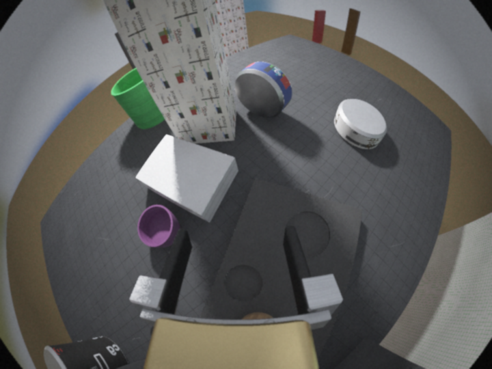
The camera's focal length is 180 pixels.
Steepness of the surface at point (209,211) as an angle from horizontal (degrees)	90
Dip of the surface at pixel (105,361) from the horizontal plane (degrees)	90
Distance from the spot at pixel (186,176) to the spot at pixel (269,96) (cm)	15.1
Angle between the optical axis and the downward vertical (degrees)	26
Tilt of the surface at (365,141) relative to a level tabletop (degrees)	90
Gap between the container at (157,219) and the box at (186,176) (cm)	1.1
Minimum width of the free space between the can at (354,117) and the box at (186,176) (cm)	16.4
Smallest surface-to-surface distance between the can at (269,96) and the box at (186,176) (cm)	9.8
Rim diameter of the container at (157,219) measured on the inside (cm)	4.6
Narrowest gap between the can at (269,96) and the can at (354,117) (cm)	7.4
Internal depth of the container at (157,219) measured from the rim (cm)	2.1
